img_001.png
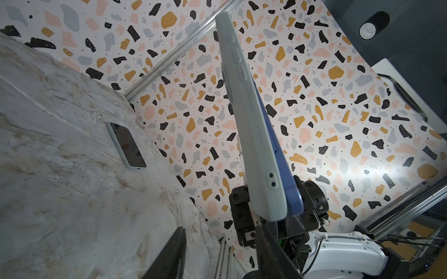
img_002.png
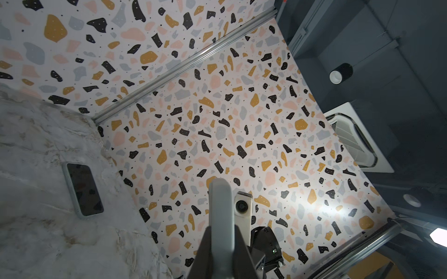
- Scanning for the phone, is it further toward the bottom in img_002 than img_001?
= yes
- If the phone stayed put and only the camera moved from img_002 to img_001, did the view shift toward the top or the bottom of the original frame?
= the bottom
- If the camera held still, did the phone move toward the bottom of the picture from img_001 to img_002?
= yes
